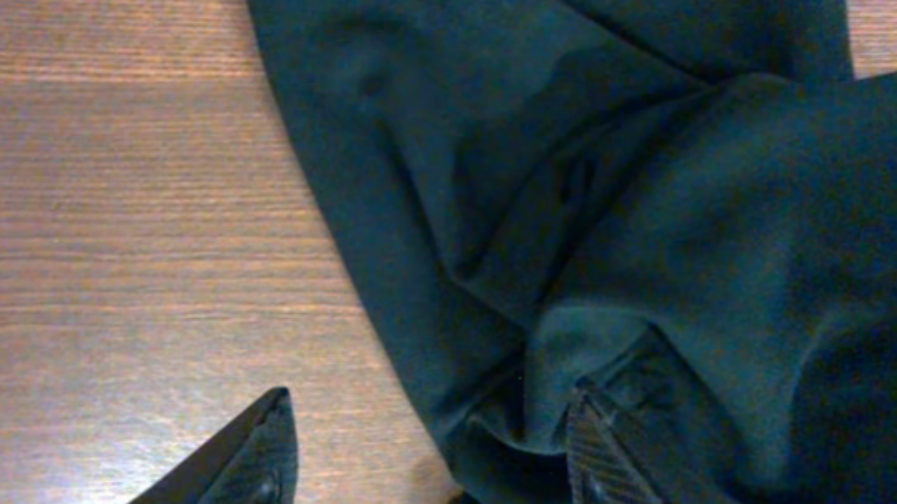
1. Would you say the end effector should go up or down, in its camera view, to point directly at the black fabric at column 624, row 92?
up
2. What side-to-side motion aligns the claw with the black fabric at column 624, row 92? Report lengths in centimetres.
8.3 cm to the right
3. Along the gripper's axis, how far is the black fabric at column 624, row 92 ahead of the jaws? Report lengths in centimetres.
16.7 cm
